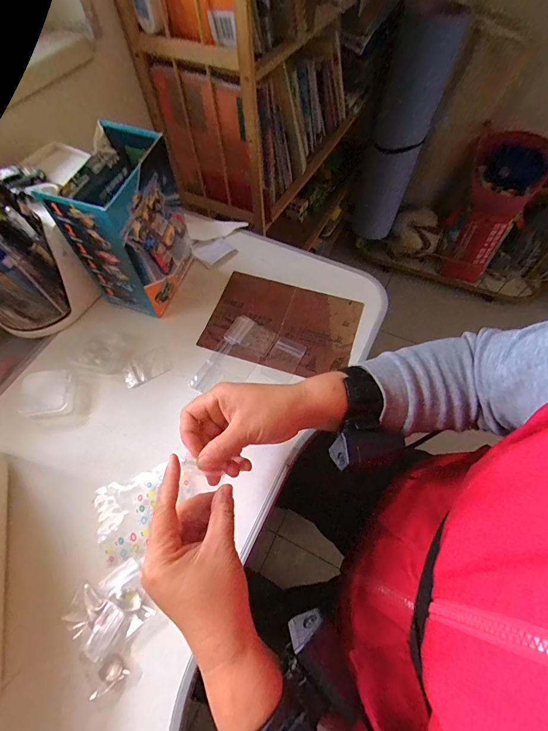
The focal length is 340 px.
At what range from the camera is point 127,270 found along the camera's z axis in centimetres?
38.4

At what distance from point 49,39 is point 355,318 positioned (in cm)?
59.1

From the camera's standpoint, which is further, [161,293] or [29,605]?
[161,293]

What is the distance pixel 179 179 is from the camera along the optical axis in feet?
2.430

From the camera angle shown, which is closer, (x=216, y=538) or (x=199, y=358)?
(x=216, y=538)

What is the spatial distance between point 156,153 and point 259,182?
1.113 ft

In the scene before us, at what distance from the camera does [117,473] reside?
0.375m

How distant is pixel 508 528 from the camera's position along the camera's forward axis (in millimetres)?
208

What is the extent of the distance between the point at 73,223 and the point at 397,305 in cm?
151.5

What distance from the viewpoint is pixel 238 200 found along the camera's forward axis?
723 mm

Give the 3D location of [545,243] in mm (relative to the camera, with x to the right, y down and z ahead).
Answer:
(993, -447, 1238)

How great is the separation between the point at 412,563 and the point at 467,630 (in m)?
0.152

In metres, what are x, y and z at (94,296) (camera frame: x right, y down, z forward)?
(-0.245, -0.095, 0.463)

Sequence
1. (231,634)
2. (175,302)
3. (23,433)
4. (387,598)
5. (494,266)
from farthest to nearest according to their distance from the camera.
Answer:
(494,266) > (175,302) > (23,433) > (387,598) > (231,634)

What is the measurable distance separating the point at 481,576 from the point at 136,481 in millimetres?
319

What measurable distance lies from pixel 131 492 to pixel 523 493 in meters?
0.347

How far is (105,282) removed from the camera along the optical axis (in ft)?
1.387

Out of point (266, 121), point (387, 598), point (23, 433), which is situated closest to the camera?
point (387, 598)

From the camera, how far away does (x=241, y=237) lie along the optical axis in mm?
531

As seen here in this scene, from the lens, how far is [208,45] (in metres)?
0.515

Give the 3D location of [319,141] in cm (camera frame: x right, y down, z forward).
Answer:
(12.6, -62.5, 94.5)

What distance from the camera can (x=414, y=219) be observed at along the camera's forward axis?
131.8cm

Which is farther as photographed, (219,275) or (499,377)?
(219,275)
